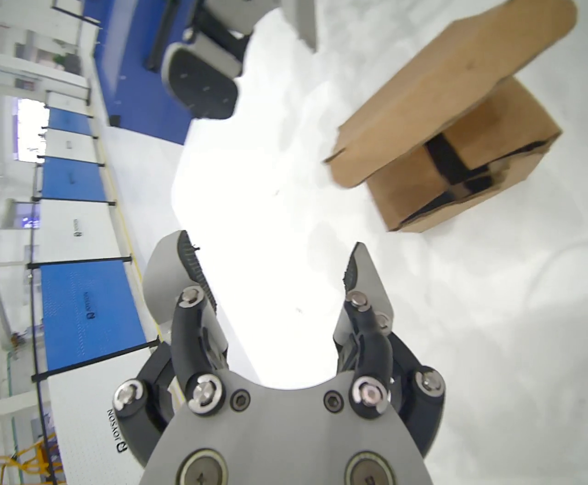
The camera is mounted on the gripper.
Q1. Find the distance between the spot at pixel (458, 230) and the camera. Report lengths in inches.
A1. Looks like 6.7 inches.

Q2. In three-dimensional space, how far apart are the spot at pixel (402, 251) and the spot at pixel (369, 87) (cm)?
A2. Straight line: 16.6 centimetres.

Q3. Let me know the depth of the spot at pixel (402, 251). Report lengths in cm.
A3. Estimated at 19.9 centimetres.

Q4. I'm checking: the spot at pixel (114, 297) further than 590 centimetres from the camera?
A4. Nope.

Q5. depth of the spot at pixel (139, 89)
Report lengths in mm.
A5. Roughly 417 millimetres from the viewpoint.

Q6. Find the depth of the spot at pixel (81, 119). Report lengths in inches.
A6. Maybe 189.8 inches.

